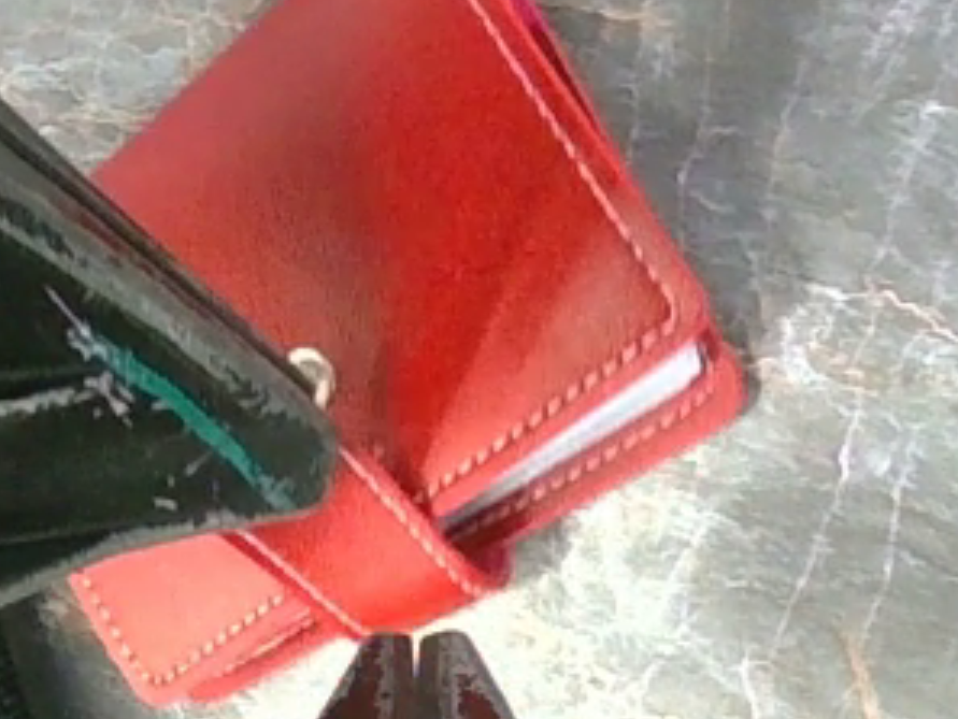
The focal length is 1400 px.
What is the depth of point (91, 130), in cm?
22.1
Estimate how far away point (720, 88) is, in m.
0.18
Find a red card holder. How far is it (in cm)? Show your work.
Pixel: (375, 175)
Edge pixels: (184, 90), (478, 594)
Apparent size = sqrt((478 - 184)**2 + (594 - 90)**2) = 583 px
True size ~ 7.8 cm
Depth = focal length * true size / apparent size = 1400 * 7.8 / 583 = 18.7 cm
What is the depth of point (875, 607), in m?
0.18
